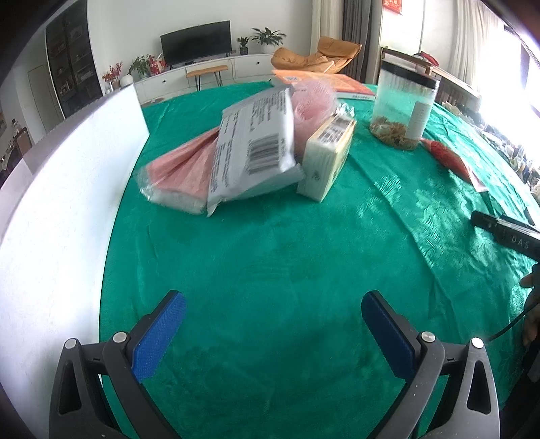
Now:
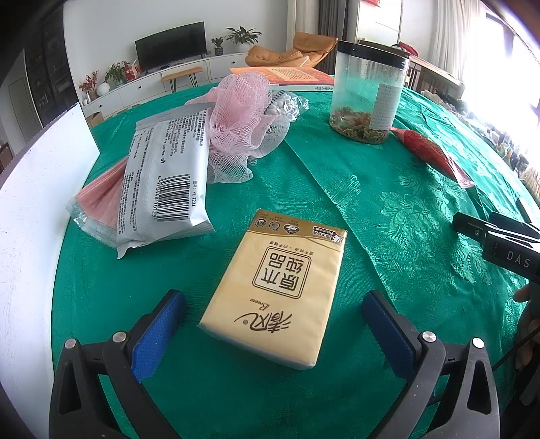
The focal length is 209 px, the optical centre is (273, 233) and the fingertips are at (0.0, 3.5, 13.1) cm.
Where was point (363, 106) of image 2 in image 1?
[397, 117]
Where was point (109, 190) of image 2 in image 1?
[184, 163]
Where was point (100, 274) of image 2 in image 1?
[173, 238]
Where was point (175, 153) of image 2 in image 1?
[262, 122]
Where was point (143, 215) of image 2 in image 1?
[236, 171]
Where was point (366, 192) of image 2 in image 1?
[405, 188]
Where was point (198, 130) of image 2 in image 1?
[281, 104]
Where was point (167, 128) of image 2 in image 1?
[253, 107]
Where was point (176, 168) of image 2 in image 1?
[264, 132]
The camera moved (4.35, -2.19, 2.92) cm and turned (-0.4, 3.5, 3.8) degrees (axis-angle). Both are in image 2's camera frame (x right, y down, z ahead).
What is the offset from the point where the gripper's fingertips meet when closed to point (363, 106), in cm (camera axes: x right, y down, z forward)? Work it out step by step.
Same point in image 1: (397, 117)
Lens distortion: too large to triangulate
Estimated depth ≈ 17.7 cm
Right of the camera ≈ 9.6 cm
Down from the camera ≈ -13.5 cm
From the fingertips = (right, down, depth) - fingertips = (9.6, -13.5, 17.7) - (0.0, 3.5, 13.1) = (9.6, -17.0, 4.6) cm
Would closing now pinch that exact spot? no
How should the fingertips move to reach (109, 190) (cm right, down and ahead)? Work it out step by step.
Same point in image 1: (184, 163)
Lens distortion: too large to triangulate
Estimated depth ≈ 13.8 cm
Right of the camera ≈ -14.2 cm
Down from the camera ≈ -3.7 cm
From the fingertips = (right, down, depth) - fingertips = (-14.2, -3.7, 13.8) - (0.0, 3.5, 13.1) = (-14.2, -7.2, 0.7) cm
Would closing now pinch that exact spot? no
